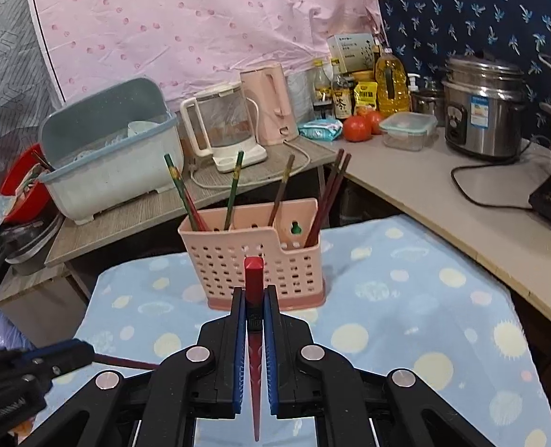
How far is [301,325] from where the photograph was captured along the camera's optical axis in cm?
9.9

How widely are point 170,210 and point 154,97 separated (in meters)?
0.364

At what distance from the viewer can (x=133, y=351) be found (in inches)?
15.27

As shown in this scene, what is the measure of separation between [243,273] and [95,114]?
2.414 feet

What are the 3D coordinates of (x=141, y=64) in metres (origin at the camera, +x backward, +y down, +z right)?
(-0.764, -0.513, -0.418)

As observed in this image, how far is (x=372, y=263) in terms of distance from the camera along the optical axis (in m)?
0.471

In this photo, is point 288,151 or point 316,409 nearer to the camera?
point 316,409

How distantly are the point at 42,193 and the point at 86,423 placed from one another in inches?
36.33

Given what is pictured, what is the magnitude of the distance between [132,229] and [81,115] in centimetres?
42.4

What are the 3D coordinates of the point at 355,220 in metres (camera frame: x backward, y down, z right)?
(-0.958, -0.010, 0.267)

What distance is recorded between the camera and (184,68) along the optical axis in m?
0.831

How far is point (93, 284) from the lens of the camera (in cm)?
71.8

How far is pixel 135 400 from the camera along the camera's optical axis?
0.062 m

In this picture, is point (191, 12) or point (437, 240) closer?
point (437, 240)

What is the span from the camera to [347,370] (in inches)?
2.86

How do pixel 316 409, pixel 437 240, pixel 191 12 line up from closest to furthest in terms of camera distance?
pixel 316 409 < pixel 437 240 < pixel 191 12

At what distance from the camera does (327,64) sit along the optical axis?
1.030m

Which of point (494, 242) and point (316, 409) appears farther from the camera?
point (494, 242)

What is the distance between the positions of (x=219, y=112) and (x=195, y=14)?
360 mm

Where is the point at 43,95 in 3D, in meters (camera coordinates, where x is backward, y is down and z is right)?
(-0.663, -0.423, -0.745)

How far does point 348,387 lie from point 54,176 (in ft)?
2.544

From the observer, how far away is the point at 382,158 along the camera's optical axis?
28.72 inches

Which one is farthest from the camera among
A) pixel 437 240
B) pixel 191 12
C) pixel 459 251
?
pixel 191 12
